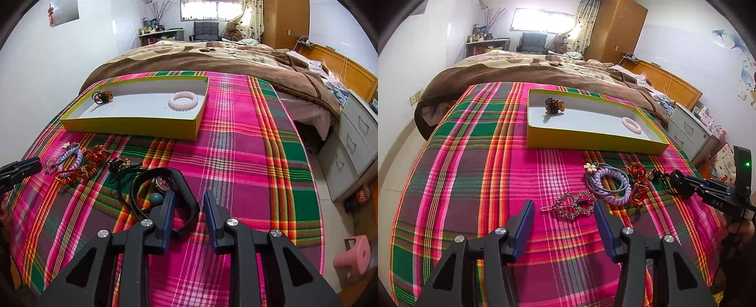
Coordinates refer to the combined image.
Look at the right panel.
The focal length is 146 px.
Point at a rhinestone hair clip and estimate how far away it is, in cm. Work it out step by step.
Position in the image: (573, 208)
Endpoints: (566, 192), (569, 219)
Size in pixels = √((569 − 566)² + (219 − 192)²) = 27 px
Actual size ≈ 2.8 cm
Depth = focal length × actual size / size in pixels = 146 × 2.8 / 27 = 15.1 cm
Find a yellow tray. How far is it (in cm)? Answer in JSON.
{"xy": [590, 141], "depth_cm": 20.1}
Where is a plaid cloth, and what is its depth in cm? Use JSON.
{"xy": [472, 165], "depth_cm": 14.8}
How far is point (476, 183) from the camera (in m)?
0.135
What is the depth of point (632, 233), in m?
0.073
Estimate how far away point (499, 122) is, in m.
0.216
